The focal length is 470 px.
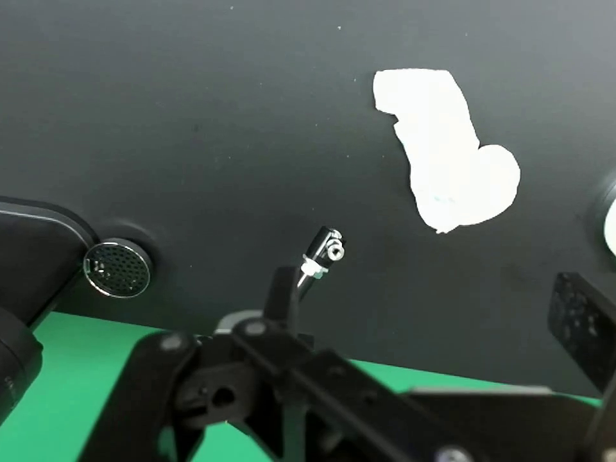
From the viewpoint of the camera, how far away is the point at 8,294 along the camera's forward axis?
21.47 inches

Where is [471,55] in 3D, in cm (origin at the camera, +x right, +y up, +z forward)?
(19.0, 20.4, 53.7)

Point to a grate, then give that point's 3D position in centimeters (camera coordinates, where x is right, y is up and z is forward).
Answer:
[118,266], at (-25.9, -4.9, 66.5)

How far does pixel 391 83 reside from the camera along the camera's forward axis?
0.55 m

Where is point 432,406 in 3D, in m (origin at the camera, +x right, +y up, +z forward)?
(0.024, -0.034, 0.090)

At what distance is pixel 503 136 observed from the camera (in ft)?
1.90

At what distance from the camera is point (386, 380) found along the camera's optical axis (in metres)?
0.77

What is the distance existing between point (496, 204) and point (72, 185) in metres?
0.57

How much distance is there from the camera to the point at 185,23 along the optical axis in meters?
0.54

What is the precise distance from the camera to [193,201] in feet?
2.12

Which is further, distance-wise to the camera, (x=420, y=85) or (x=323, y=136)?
(x=323, y=136)

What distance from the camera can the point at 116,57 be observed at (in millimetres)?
565

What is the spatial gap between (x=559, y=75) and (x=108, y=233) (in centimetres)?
62.1

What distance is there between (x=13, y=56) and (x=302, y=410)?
2.088 feet

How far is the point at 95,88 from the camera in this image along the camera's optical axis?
0.58 meters

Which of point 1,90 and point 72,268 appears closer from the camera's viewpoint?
point 1,90

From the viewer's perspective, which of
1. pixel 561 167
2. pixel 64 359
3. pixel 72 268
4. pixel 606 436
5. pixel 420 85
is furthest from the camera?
pixel 64 359

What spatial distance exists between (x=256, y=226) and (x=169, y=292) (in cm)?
18.0
